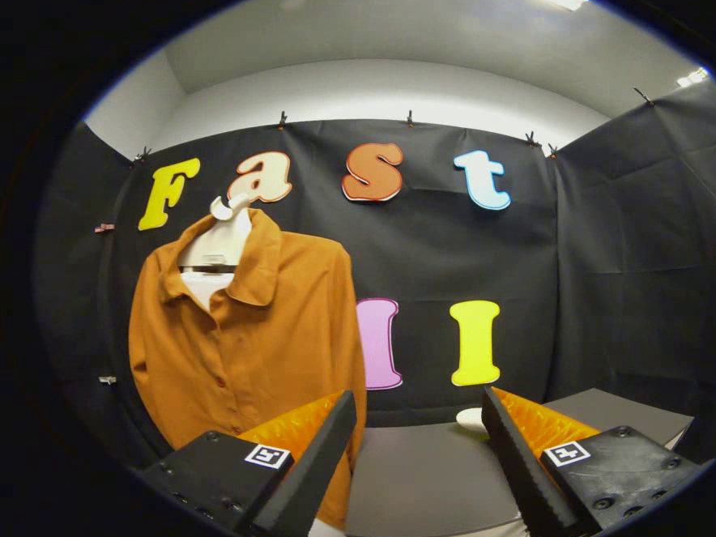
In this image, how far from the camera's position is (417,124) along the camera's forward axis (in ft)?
2.91

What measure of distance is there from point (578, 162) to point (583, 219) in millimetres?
306

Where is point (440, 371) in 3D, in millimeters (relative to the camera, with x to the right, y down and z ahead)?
(235, 358, 716)

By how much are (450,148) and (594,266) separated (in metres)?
0.73

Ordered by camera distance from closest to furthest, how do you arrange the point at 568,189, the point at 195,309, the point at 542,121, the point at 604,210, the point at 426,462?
1. the point at 426,462
2. the point at 195,309
3. the point at 604,210
4. the point at 568,189
5. the point at 542,121

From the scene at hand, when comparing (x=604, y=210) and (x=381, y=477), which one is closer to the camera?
(x=381, y=477)

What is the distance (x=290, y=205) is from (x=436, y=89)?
4.120 ft

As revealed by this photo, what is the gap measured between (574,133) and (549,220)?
1189 millimetres

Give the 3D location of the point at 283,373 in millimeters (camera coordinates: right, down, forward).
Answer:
(-104, 152, 313)

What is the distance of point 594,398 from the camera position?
0.965ft

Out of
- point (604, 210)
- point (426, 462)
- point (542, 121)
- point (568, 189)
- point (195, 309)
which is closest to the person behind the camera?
point (426, 462)

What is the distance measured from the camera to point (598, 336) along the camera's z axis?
1.894 ft

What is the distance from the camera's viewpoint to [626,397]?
39.4cm

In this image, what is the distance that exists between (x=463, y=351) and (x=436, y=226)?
1.518ft

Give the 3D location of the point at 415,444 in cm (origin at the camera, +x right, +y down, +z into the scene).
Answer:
(7.0, 31.6, 32.3)

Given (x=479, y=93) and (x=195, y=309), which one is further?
(x=479, y=93)

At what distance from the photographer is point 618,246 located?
21.62 inches

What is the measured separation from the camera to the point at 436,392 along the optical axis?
27.59 inches

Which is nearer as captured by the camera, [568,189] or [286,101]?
[568,189]

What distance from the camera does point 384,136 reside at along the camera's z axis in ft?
2.85

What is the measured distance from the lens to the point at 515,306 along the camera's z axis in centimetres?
75.4

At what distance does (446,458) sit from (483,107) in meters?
1.77

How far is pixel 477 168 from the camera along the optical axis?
833 mm
